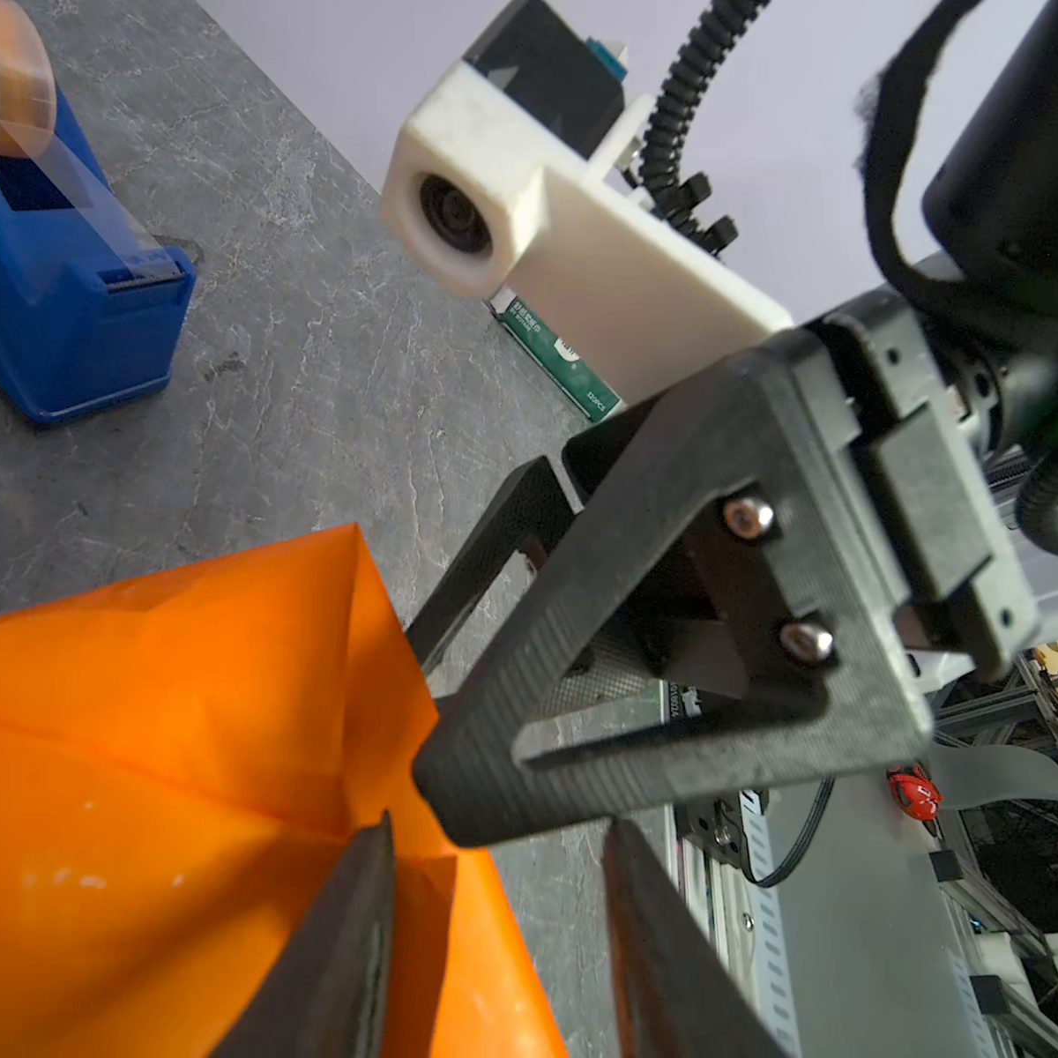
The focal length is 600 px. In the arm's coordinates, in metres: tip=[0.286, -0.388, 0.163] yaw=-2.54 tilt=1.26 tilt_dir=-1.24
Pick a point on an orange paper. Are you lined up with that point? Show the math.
Orange paper: pixel (117, 762)
Where the gripper would land, going straight down: (478, 865)
Offset right in the image ≈ -0.051 m
Offset up in the image ≈ 0.008 m
Image right, in the arm's axes = (cos(yaw), sin(yaw)) = (cos(-2.54), sin(-2.54)) = (-0.824, -0.566)
Image up, in the arm's axes = (-sin(yaw), cos(yaw)) = (0.566, -0.824)
Move = offset right × image right + offset up × image up = -0.051 × (-0.824, -0.566) + 0.008 × (0.566, -0.824) = (0.047, 0.022) m
Goal = tip + move = (0.286, -0.388) + (0.047, 0.022) = (0.333, -0.366) m
Distance to move = √(0.047² + 0.022²) = 0.052 m
Lined up (within 0.02 m)? 0.052 ≥ 0.02, so no
